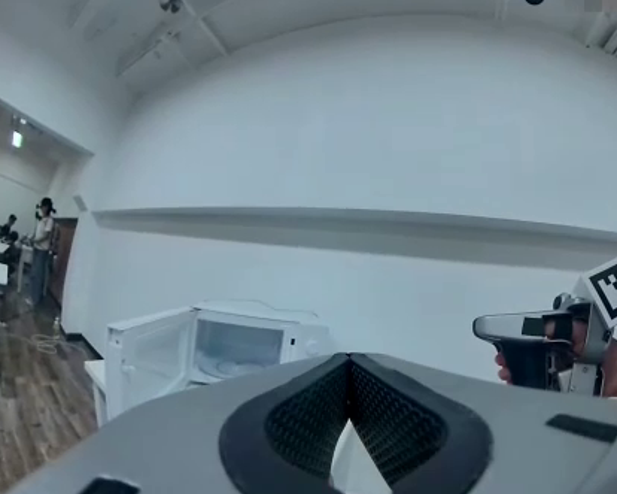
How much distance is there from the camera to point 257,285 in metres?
1.205

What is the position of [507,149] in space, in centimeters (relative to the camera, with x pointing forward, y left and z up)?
(69.8, -84.8, 43.2)

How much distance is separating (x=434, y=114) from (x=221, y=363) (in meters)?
1.409

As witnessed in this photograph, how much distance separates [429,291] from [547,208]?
2.044ft

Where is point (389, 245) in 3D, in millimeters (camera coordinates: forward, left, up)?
(977, -369, 7)

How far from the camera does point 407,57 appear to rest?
3.246 ft

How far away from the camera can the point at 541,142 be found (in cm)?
63.1

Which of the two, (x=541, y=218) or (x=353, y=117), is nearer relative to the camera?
(x=541, y=218)

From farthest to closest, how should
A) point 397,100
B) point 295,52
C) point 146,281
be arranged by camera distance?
point 146,281
point 295,52
point 397,100

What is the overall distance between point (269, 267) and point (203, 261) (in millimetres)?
500

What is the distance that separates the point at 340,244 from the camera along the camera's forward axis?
1.072 meters

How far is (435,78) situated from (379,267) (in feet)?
3.459

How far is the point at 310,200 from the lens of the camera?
1.001 m

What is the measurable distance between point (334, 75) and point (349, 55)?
206mm

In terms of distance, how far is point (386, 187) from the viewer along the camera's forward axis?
87.7 centimetres

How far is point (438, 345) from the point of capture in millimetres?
806

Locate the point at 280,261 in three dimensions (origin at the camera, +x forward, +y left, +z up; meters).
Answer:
(1.177, 0.144, -0.078)

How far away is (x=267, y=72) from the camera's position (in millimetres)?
1393

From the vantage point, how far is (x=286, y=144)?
1137 mm

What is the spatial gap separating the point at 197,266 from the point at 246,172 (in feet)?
2.228

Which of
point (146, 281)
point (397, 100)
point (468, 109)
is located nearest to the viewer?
point (468, 109)

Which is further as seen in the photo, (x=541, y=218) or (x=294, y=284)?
(x=294, y=284)

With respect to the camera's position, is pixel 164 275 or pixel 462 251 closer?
pixel 462 251
